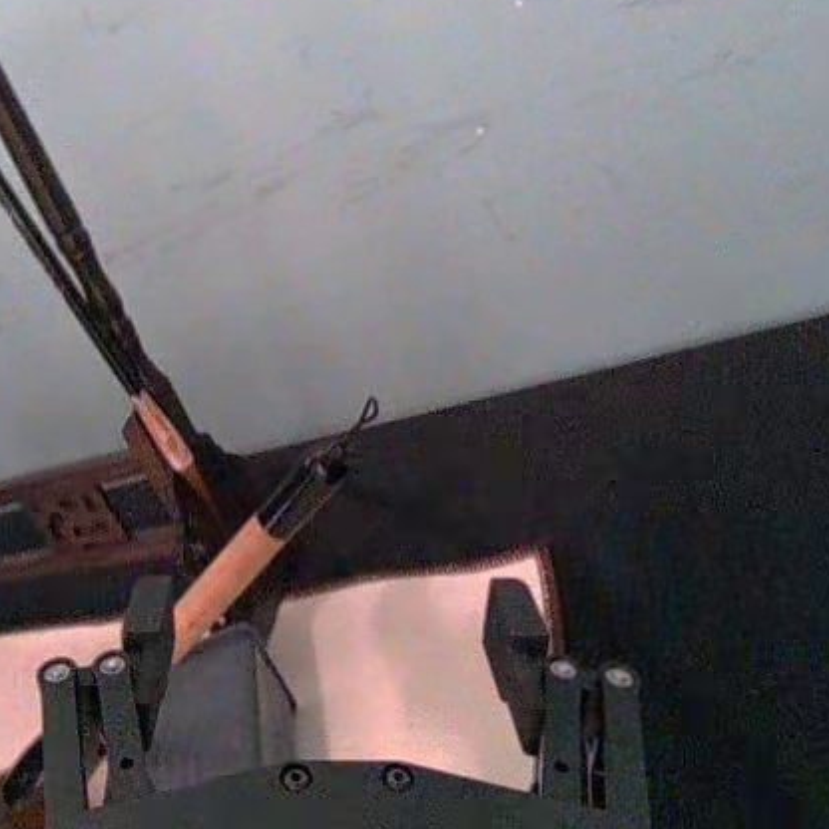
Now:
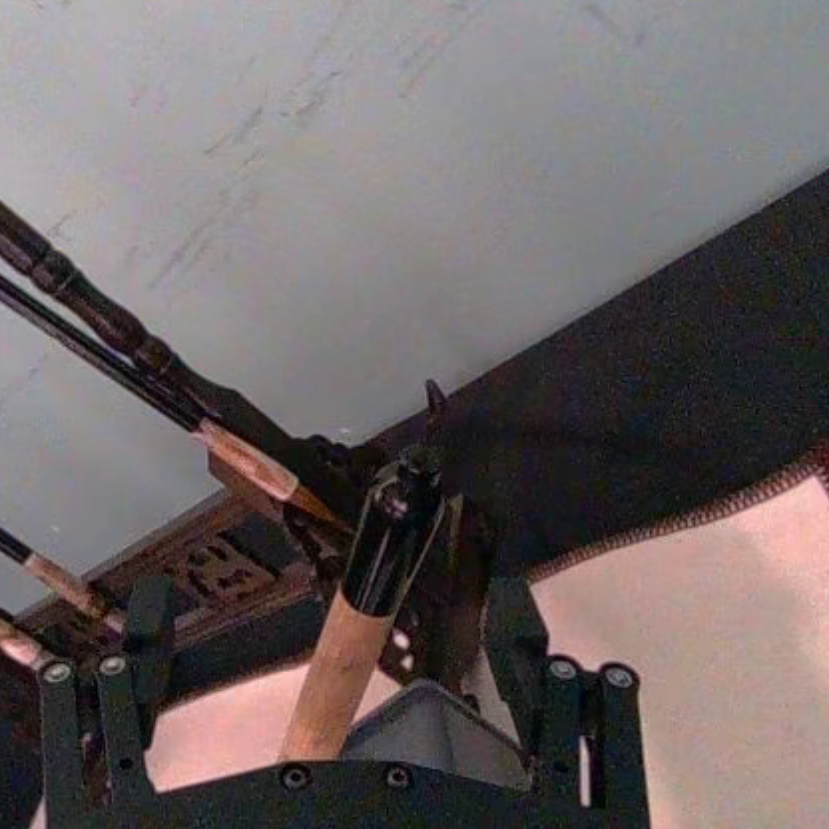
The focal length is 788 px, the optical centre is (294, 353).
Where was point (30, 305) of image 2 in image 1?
[51, 259]
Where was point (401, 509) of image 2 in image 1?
[320, 473]
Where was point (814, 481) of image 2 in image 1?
[532, 563]
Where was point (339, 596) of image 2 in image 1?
[252, 521]
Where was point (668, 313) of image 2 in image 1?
[468, 433]
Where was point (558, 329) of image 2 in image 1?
[384, 422]
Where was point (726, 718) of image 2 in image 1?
[440, 693]
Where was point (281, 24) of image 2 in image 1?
[273, 122]
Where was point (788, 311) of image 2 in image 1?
[546, 454]
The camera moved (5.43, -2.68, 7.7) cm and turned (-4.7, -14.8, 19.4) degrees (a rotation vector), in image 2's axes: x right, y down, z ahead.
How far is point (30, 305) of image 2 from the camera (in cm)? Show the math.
In image 1: (51, 259)
Lens distortion: small
With the camera's turn undone = (51, 259) rotated by (4.7, 14.8, -19.4) degrees = (230, 249)
Parallax in x = 230 - 30 = 200 px
Pixels from centre = 230 - 294 = -64 px
Depth = (focal length * move right - pixels from centre * move ahead) / parallax = (788 * 5.43 - (-64) * 7.7) / 200 = (4278.84 - (-492.8)) / 200 = 4771.64 / 200 = 23.9 cm
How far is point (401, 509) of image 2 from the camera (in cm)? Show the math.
In image 1: (320, 473)
Lens distortion: small
With the camera's turn undone = (320, 473) rotated by (4.7, 14.8, -19.4) degrees = (555, 361)
Parallax in x = 555 - 401 = 154 px
Pixels from centre = 555 - 294 = 261 px
Depth = (focal length * move right - pixels from centre * move ahead) / parallax = (788 * 5.43 - 261 * 7.7) / 154 = (4278.84 - 2009.7) / 154 = 2269.14 / 154 = 14.7 cm
